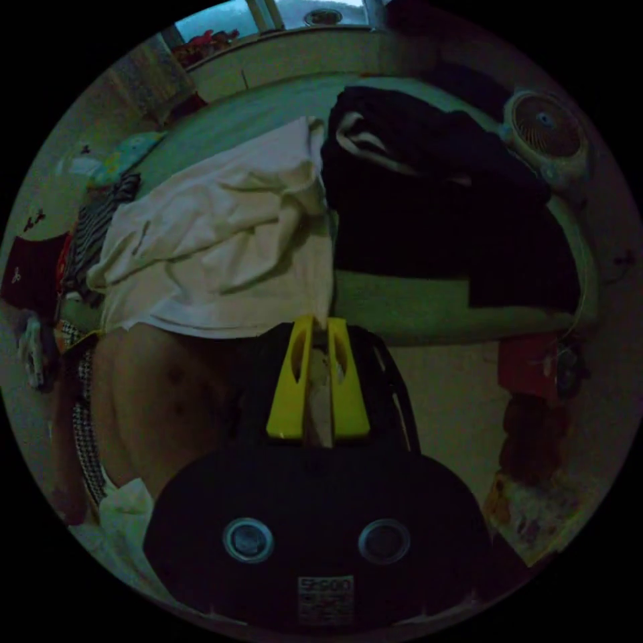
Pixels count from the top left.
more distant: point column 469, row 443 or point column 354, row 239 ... Point column 469, row 443
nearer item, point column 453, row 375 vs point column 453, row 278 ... Point column 453, row 278
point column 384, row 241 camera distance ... 166 mm
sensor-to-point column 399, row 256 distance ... 168 mm
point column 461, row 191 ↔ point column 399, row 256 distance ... 93 mm
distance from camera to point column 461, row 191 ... 119 mm
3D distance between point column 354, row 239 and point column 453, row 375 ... 643 mm
